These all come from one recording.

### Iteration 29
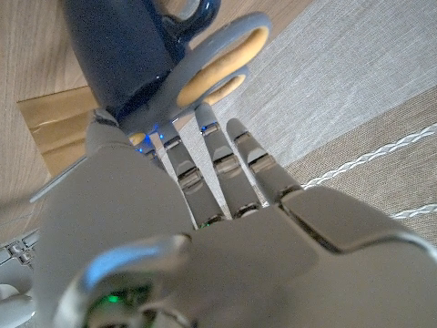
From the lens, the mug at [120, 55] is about 0.123m away.
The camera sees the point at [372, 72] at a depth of 0.384m.
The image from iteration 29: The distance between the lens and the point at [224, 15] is 0.281m.

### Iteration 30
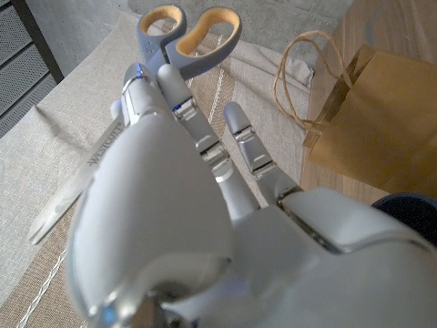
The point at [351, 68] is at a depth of 0.232m.

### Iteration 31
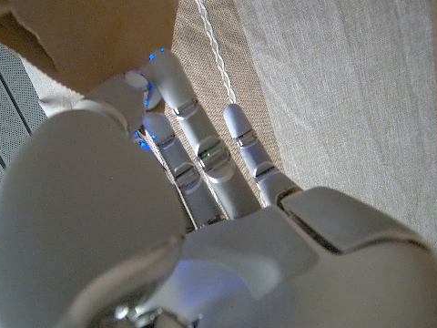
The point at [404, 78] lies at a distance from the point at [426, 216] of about 0.223m.
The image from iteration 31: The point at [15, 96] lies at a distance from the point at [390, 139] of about 1.624m.
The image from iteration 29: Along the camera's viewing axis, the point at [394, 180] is 0.400m out.
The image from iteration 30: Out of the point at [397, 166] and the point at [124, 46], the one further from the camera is the point at [124, 46].
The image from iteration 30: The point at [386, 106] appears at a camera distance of 0.231m.
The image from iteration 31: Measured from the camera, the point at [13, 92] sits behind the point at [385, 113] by 0.653m.
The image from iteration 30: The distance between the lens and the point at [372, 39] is 0.545m.
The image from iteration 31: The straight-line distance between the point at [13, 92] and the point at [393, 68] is 1.609m.
